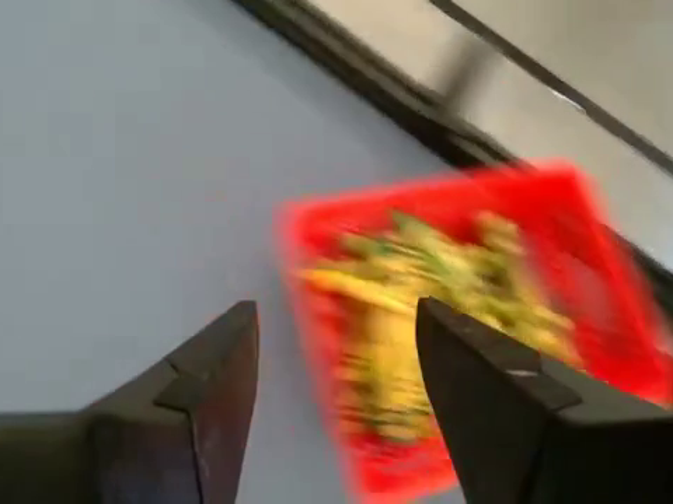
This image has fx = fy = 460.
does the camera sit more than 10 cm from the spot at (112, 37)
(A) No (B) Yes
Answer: (B)
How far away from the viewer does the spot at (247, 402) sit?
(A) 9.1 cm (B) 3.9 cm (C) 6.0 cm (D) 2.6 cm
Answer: (A)
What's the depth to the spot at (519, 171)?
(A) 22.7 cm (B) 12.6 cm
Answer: (A)
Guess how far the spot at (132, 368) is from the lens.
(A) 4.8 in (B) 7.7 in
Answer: (B)
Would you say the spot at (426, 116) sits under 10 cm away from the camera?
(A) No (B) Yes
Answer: (A)
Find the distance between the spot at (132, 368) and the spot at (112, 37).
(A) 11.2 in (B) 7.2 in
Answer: (B)
